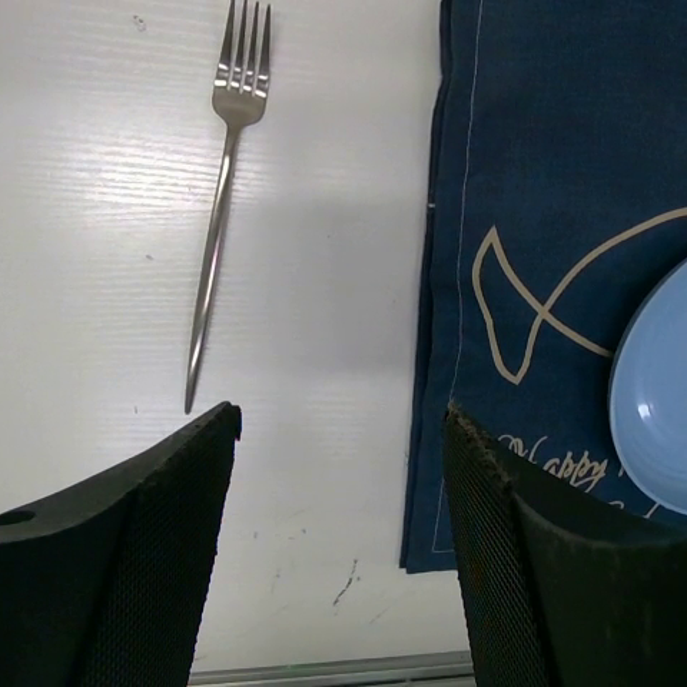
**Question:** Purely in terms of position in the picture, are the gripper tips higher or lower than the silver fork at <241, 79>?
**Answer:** In the picture, the gripper tips appear lower than the silver fork at <241, 79>.

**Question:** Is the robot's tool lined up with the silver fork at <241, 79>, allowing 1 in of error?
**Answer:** no

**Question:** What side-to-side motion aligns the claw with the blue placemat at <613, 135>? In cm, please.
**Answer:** That's 14.9 cm to the right.

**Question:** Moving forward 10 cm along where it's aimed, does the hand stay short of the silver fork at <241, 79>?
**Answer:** yes

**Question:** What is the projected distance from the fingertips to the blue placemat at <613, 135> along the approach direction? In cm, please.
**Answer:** 21.3 cm forward.

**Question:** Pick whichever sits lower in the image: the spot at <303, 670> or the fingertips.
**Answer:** In the image, the spot at <303, 670> appears lower than the fingertips.

